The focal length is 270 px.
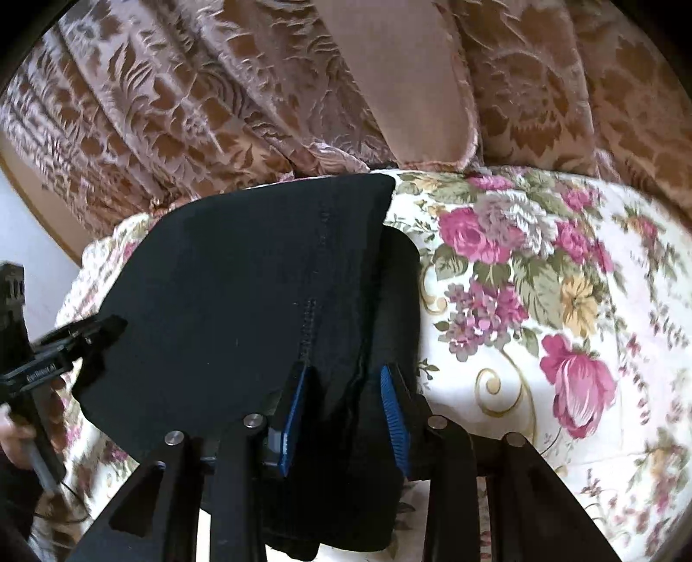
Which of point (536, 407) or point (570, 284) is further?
point (570, 284)

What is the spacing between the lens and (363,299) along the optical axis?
0.132 m

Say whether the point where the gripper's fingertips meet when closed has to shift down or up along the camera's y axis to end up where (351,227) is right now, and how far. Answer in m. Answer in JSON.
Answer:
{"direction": "up", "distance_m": 0.077}

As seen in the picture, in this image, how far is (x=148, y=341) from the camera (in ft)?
0.514

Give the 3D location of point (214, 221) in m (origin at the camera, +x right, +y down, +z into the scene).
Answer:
(-0.105, -0.065, 0.191)

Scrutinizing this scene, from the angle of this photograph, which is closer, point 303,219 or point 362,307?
point 362,307

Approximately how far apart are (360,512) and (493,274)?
0.549ft

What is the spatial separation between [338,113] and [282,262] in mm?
250

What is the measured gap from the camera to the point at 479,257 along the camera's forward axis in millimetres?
176

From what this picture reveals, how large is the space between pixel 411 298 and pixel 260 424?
109 mm

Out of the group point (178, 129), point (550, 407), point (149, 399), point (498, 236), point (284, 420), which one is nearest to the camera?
point (284, 420)

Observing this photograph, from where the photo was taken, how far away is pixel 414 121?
8.36 inches

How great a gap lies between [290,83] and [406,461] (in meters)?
0.327

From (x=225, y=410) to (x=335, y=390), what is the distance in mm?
64

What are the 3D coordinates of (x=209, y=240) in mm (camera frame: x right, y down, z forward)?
(-104, -47, 183)

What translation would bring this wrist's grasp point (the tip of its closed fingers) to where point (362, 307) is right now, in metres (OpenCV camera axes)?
(0.008, -0.033, 0.002)

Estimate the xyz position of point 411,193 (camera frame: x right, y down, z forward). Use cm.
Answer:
(6.4, -10.1, 23.2)

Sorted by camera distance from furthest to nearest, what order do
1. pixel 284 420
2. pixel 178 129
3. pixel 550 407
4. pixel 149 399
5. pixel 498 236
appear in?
pixel 178 129 → pixel 498 236 → pixel 149 399 → pixel 550 407 → pixel 284 420

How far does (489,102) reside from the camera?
183 mm

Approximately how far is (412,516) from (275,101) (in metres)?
0.363

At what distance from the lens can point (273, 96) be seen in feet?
0.698

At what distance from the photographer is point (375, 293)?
0.139 meters

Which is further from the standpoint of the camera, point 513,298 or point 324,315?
point 513,298

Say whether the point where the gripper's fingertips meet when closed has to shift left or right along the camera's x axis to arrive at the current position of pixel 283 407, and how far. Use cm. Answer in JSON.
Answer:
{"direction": "left", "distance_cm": 2.1}

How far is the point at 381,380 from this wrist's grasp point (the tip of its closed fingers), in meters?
0.024

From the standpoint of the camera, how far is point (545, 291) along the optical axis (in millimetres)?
147

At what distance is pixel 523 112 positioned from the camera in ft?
0.576
